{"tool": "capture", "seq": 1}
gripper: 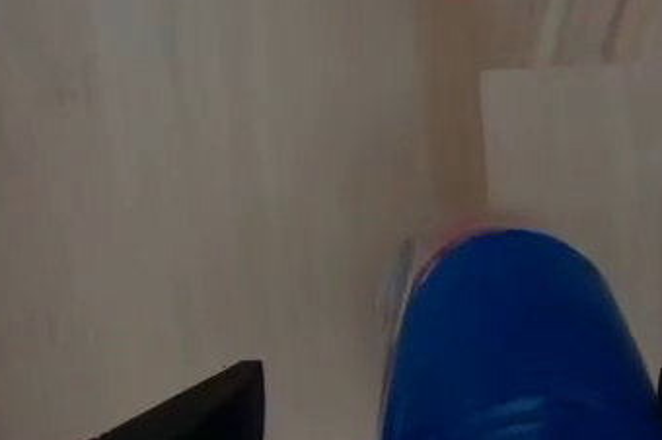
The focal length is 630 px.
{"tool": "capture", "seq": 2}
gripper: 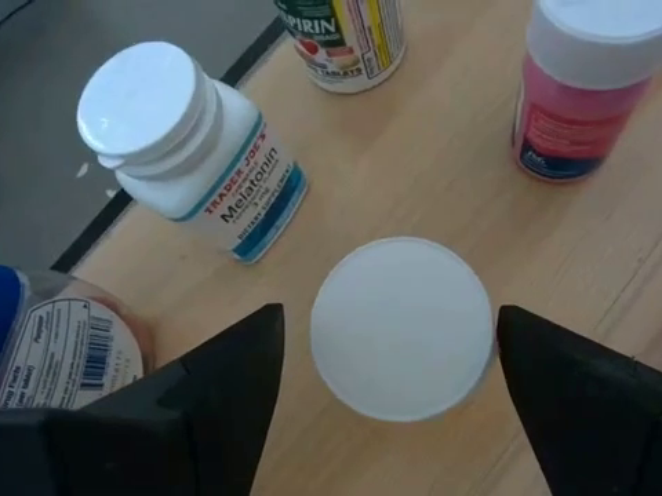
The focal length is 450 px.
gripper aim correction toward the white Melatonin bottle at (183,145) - Left by 2.4 inches, up by 1.6 inches.
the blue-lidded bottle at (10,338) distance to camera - 5.0 inches.
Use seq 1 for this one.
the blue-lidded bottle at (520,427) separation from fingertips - 1.2 inches.
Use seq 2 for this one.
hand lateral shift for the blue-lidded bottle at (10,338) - Left by 4.3 inches.
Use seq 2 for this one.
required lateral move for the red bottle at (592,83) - Right.
